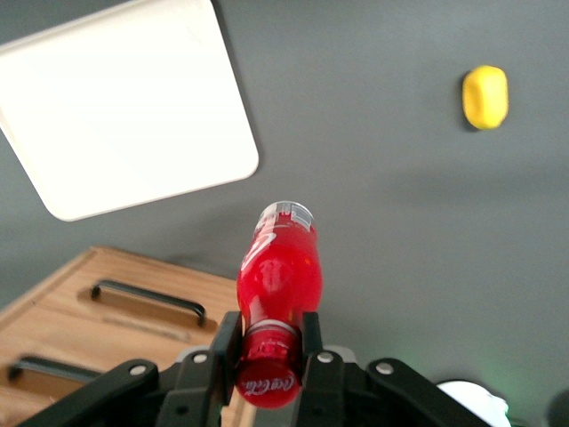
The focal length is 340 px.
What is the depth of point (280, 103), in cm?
48.9
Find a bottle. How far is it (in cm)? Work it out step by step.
Pixel: (279, 277)
Edge pixels: (239, 304), (317, 305)
Apparent span = √((317 - 239)² + (305 - 304)²) = 78 px
Real span ≈ 4.2 cm
Depth = focal length × real span / apparent span = 340 × 4.2 / 78 = 18.3 cm
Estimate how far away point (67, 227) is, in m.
0.59
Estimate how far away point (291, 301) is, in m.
0.17
